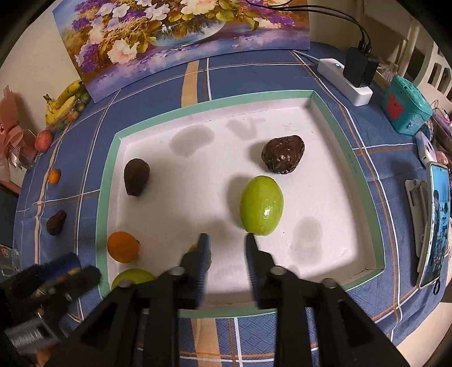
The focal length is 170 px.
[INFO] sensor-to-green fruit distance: 13.2 cm
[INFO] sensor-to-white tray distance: 17.4 cm
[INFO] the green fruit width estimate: 3.6 cm
